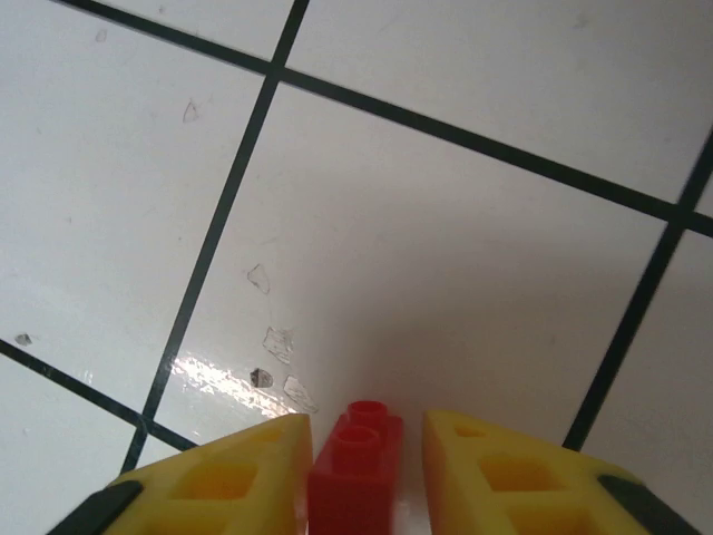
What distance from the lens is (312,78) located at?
0.108m

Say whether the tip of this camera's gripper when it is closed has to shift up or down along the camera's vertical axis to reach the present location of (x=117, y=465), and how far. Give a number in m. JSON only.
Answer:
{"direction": "down", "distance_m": 0.019}

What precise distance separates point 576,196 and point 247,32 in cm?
9.0

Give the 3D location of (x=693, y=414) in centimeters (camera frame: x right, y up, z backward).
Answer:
(7.3, -3.1, -9.4)

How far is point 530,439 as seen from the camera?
0.244 ft

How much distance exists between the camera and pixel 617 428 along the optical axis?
97 mm

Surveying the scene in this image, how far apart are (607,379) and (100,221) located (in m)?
0.134

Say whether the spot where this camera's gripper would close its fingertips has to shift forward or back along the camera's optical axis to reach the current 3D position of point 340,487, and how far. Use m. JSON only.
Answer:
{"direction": "back", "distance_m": 0.022}

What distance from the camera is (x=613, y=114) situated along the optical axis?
0.314 ft

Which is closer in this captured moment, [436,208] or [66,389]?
[436,208]

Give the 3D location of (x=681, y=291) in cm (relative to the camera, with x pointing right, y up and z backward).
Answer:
(7.0, -0.4, -9.4)

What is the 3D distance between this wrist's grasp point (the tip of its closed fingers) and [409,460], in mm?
21

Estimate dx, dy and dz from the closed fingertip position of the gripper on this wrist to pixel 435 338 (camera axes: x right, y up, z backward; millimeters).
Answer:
(17, 19, -11)

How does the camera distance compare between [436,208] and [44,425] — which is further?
[44,425]

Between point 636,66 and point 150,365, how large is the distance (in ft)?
0.453

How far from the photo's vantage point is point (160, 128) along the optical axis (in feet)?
0.383

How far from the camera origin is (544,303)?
0.326ft

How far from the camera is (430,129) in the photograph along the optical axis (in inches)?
4.07

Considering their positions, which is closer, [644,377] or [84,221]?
[644,377]

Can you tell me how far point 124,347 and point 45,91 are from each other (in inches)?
2.98

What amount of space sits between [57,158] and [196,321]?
62 millimetres

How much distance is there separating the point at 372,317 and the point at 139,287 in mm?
64

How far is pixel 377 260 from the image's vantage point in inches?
4.18

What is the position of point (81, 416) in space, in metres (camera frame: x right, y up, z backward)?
(-0.078, -0.041, -0.123)

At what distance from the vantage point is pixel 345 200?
0.353 ft
